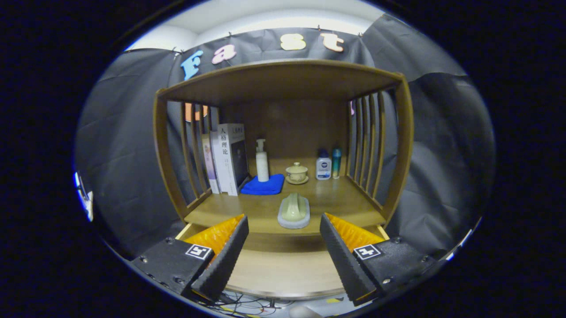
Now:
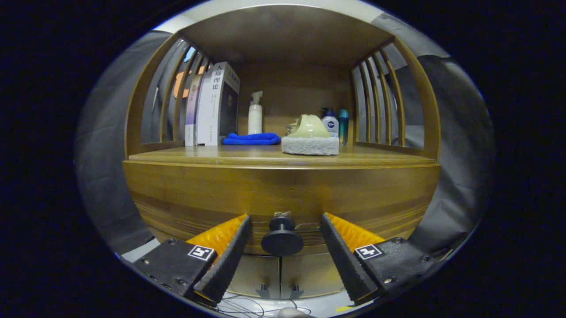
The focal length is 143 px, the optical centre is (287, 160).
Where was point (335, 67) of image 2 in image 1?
[332, 100]
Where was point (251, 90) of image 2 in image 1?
[255, 134]
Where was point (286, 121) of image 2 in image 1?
[287, 163]
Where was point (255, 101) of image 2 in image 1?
[260, 148]
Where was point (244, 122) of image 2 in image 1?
[253, 164]
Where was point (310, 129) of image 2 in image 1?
[293, 215]
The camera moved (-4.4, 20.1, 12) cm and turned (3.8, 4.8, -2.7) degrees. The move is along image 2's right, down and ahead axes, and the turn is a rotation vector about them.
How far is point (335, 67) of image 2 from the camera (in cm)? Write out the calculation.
In image 1: (332, 100)
Lens distortion: too large to triangulate
Estimated depth ≈ 44.4 cm
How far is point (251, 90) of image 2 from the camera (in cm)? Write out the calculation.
In image 1: (255, 134)
Lens distortion: too large to triangulate
Estimated depth ≈ 45.2 cm
